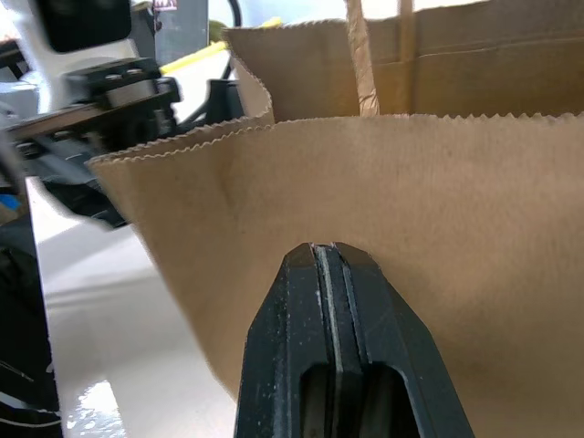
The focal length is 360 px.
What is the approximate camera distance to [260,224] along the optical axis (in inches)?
4.17

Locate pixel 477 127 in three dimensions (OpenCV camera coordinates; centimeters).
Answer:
(4.0, -1.9, 7.4)

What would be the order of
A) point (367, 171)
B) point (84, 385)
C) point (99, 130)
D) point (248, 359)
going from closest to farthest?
point (248, 359)
point (367, 171)
point (99, 130)
point (84, 385)

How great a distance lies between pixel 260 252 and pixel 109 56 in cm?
11.2

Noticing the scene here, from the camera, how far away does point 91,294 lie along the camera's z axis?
0.865 feet

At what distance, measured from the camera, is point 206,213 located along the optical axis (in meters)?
0.100

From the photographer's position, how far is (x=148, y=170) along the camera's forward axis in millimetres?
86

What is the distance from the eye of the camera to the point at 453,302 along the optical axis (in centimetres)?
8.8

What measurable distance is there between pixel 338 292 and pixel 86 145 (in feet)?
0.392

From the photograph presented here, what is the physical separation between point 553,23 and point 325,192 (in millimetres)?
141

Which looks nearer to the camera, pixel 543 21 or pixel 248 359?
pixel 248 359

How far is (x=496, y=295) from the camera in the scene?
3.23 inches

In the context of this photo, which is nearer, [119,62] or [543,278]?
[543,278]

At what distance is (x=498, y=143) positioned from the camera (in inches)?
2.85

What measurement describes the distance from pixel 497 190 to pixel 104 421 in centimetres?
21.1

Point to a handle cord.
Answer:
(360, 55)

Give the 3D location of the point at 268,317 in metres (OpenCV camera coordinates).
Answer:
(-0.003, 0.018, 0.068)

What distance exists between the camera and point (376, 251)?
0.311 ft
